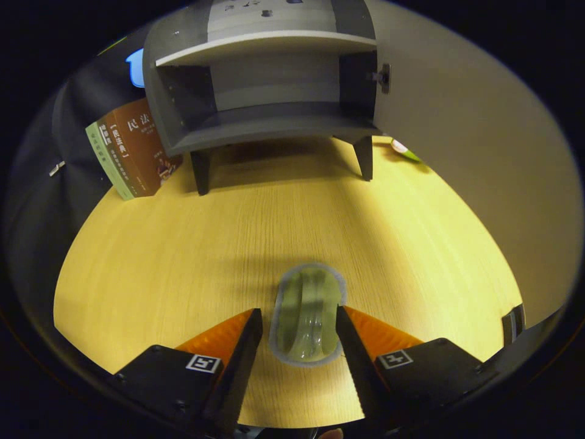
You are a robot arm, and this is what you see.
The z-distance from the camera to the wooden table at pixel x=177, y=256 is 290 millimeters.
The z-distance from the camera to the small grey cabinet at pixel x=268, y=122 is 321 millimeters.
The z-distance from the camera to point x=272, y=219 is 324 millimeters.
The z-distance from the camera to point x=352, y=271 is 249 millimeters.
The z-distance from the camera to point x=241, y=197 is 368 millimeters.
